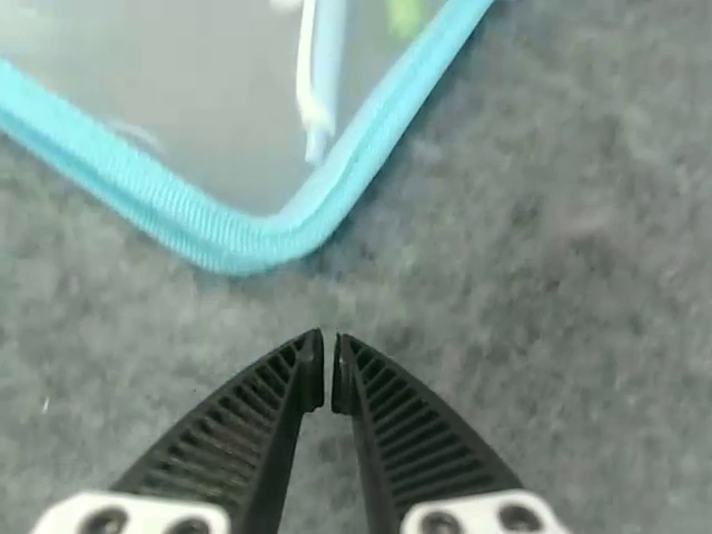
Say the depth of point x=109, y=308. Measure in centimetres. 13.7cm
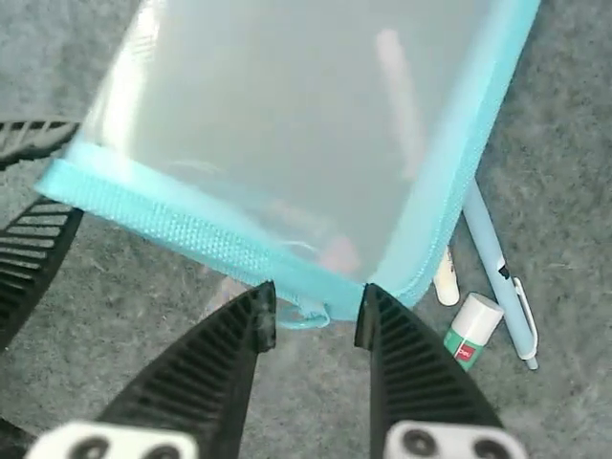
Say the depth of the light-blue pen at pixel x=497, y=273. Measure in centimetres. 22.9cm
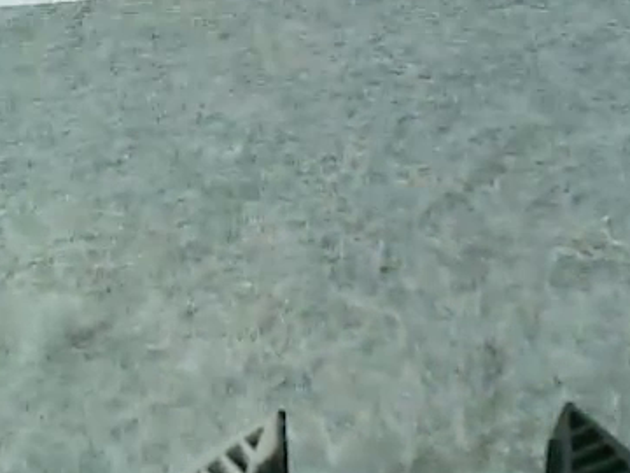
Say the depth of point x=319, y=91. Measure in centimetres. 35.3cm
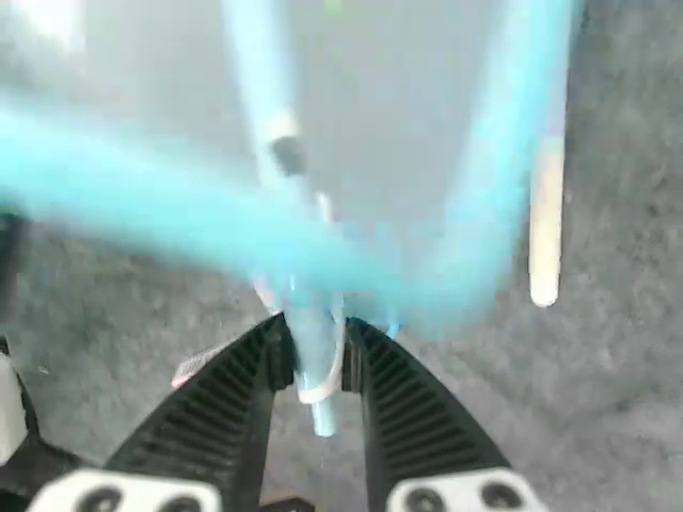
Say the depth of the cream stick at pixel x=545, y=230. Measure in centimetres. 19.8cm
